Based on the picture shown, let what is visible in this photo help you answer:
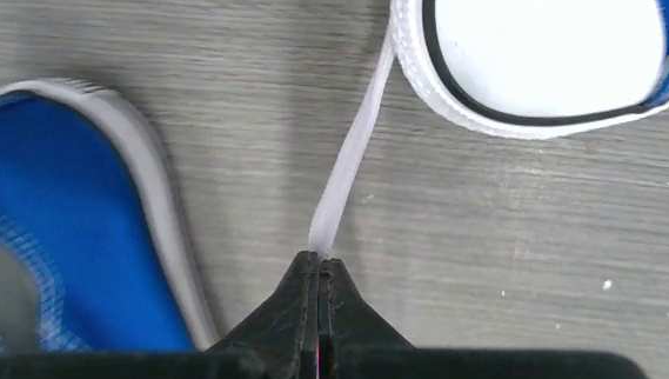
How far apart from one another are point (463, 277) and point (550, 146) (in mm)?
57

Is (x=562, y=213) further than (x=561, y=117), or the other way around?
(x=562, y=213)

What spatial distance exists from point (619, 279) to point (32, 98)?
0.680 ft

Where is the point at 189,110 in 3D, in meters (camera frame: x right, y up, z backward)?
(-0.051, 0.028, -0.180)

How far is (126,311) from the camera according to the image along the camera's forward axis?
173 mm

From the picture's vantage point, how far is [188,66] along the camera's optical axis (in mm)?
175

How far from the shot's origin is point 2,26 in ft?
0.580

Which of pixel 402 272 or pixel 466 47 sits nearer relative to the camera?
pixel 466 47

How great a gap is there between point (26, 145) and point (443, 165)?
0.424 ft

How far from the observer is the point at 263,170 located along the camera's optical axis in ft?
0.608

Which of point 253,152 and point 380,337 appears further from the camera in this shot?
point 253,152

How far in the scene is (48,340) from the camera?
17.0cm

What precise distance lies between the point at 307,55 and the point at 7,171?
9.5cm

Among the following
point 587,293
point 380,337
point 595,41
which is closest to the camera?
point 380,337

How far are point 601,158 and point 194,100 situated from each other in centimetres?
14.0

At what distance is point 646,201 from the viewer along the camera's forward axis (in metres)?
0.174

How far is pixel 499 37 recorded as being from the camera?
124 mm

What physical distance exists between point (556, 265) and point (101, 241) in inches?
6.21

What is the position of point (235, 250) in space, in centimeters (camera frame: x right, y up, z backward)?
(-3.9, -2.4, -19.8)

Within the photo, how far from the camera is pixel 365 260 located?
0.194 metres

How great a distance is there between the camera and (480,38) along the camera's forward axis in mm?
125

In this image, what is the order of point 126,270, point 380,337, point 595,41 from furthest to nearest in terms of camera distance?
point 126,270 > point 595,41 > point 380,337

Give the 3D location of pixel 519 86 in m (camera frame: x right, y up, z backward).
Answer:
(0.046, 0.026, -0.129)
